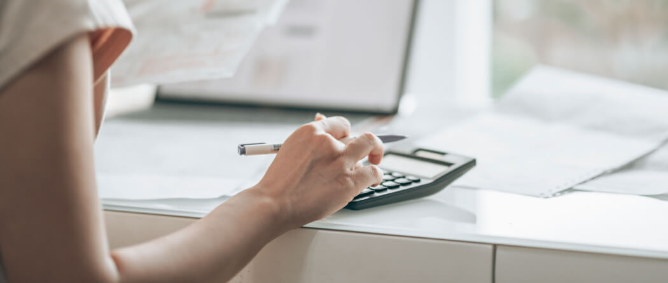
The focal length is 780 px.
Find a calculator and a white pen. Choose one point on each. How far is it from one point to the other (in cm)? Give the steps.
Calculator: pixel (412, 175), depth ≈ 69.8 cm
White pen: pixel (277, 147), depth ≈ 66.0 cm
Gap across the image ≈ 12.1 cm
Depth gap = 69.8 − 66.0 = 3.8 cm
Straight-line distance = √(gap across the image² + depth gap²) = √(12.1² + 3.8²) = 12.7 cm
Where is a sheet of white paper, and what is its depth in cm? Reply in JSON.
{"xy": [534, 153], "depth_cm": 79.9}
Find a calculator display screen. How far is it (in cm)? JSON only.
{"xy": [411, 166], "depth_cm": 71.9}
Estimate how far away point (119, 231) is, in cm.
65.0
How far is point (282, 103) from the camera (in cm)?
105.9
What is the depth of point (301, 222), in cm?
59.6
